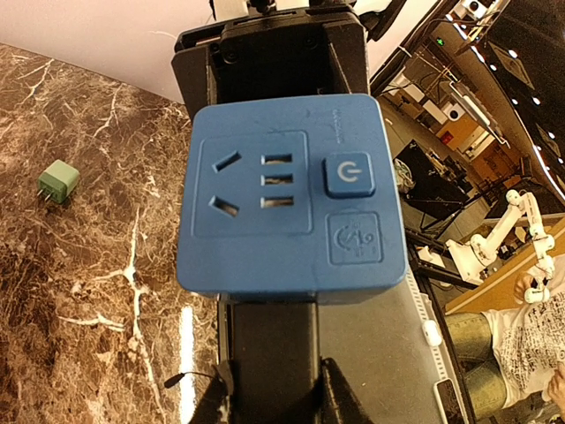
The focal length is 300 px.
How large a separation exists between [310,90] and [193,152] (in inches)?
3.72

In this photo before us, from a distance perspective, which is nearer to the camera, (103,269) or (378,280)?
(378,280)

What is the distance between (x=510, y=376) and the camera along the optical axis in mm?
626

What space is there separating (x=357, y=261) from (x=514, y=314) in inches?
42.97

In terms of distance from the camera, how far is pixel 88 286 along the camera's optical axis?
27.7cm

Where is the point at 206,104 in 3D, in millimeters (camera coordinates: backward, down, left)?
(-126, -48, 30)

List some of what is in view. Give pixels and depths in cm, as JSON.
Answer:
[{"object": "small green plug", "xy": [58, 183], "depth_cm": 29.8}, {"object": "black plug", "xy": [269, 362], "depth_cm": 7.7}]

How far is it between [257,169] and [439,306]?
2.498 feet

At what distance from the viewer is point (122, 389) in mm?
232

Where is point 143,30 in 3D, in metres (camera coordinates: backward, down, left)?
(-0.527, -0.392, 0.282)

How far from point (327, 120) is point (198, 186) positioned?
41mm

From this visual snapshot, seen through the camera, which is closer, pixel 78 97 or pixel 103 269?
pixel 103 269

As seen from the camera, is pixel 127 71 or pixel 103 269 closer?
pixel 103 269

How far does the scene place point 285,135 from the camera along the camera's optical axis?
0.271 feet

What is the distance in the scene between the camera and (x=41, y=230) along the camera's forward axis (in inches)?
10.87

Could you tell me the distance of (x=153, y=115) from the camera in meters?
0.524

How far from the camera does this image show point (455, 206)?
3044 millimetres

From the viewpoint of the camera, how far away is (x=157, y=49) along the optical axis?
566 mm
